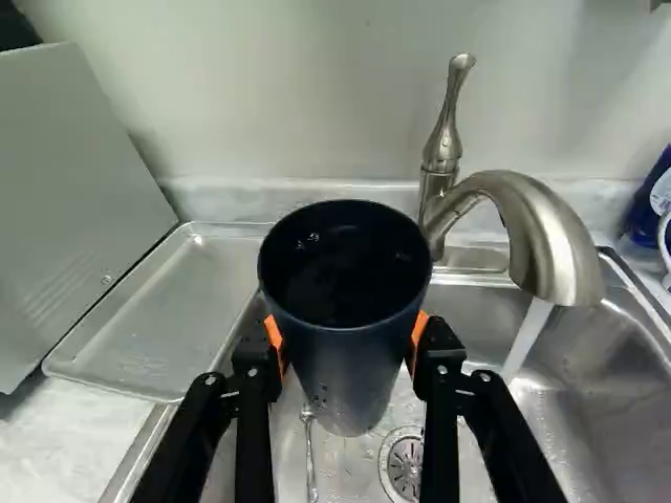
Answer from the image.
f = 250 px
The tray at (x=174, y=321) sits 37.1 centimeters from the camera.
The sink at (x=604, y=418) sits 34.0 centimeters from the camera.
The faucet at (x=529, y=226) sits 16.4 centimeters from the camera.
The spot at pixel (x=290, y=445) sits 41.7 centimeters from the camera.
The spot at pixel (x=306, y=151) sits 44.0 centimeters from the camera.
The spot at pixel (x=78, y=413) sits 28.0 centimeters from the camera.
